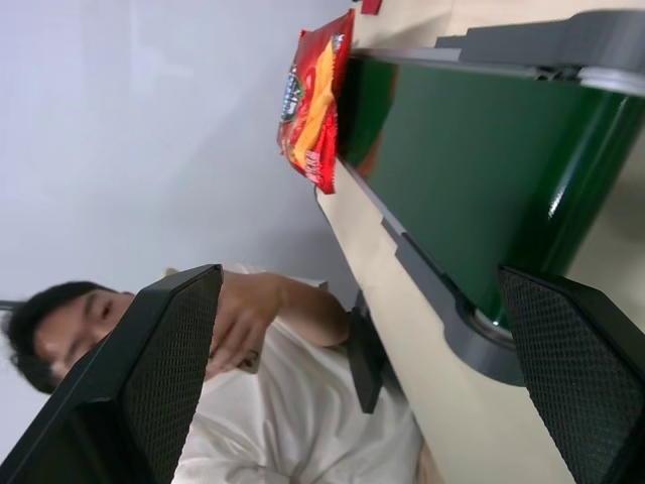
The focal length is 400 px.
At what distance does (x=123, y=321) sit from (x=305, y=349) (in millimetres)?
641

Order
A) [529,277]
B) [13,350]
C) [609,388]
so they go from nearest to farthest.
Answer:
[609,388], [529,277], [13,350]

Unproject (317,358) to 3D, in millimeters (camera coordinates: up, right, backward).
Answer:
(-198, -9, -685)

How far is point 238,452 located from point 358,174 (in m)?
0.42

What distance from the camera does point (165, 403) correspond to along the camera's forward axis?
0.07 meters

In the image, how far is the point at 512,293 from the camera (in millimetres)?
95

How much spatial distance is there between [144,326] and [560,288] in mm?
78

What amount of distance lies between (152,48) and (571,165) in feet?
2.94

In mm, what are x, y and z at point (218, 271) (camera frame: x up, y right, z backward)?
(-7, -26, -101)

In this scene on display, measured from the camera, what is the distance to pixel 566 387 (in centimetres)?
7.2

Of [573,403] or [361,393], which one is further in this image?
[361,393]

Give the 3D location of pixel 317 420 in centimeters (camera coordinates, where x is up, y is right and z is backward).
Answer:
(-26.5, -0.8, -58.9)

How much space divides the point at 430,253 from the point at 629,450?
0.345 feet

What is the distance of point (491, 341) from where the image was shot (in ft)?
0.38

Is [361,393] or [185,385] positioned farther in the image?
[361,393]

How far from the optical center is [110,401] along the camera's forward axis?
0.185ft

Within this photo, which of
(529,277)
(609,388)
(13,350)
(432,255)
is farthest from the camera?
(13,350)

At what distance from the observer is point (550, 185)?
0.336 feet

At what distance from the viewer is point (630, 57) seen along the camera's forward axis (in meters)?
0.09

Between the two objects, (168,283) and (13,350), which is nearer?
(168,283)

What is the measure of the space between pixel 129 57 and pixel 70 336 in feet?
1.85

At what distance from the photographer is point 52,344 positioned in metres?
0.57

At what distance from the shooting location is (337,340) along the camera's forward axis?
2.279ft
